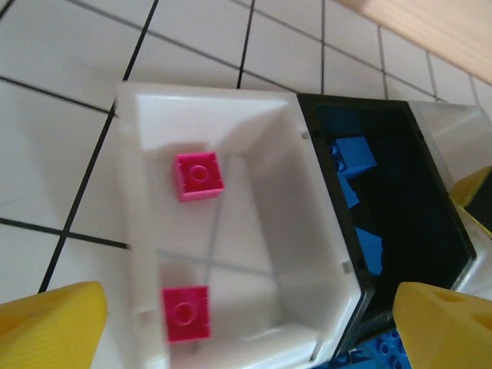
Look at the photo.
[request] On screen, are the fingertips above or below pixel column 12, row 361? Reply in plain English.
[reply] In the photo, the fingertips are above pixel column 12, row 361.
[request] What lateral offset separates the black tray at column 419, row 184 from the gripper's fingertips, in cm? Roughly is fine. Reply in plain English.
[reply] Measured left/right from the fingertips, the black tray at column 419, row 184 sits 15 centimetres right.
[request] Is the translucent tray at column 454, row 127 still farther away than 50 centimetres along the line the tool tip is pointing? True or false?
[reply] false
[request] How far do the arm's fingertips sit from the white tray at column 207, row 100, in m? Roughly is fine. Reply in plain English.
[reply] The gap between the jaw tips and the white tray at column 207, row 100 is about 0.15 metres.
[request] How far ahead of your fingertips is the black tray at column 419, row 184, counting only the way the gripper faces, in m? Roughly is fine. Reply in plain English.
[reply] Looking down the gripper's axis, the fingertips are behind the black tray at column 419, row 184 by 0.16 metres.
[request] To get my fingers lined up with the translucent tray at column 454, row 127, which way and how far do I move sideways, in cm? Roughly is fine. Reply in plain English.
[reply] Taken left-right from the claw, the translucent tray at column 454, row 127 is located 23 centimetres right.
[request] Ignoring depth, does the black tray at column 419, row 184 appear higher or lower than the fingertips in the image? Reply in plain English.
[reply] In the image, the black tray at column 419, row 184 appears higher than the fingertips.
